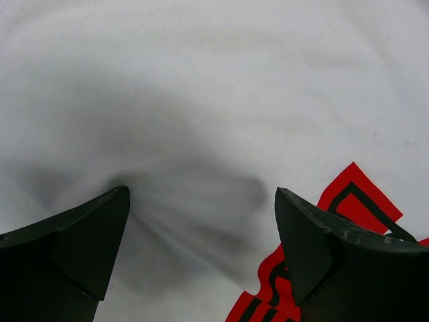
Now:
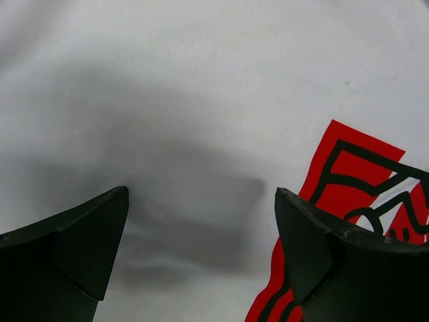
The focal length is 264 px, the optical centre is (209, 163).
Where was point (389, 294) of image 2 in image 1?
on the gripper
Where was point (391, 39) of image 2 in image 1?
out of view
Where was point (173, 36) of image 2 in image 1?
out of view
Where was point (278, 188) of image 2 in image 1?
on the gripper
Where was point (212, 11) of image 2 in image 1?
out of view
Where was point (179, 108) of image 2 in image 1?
[235, 50]
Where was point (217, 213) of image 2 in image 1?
[258, 167]
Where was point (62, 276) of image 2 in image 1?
on the gripper
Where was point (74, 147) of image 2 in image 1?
[126, 77]
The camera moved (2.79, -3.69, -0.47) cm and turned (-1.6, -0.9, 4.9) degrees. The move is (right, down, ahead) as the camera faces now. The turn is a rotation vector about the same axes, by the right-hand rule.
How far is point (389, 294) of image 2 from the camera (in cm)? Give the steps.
Match in image 1: it moves with the camera, so can't triangulate
Estimated depth ~ 5.7 cm
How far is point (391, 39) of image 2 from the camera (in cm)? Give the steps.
Match in image 1: out of view, so can't triangulate
Estimated depth ~ 16.5 cm
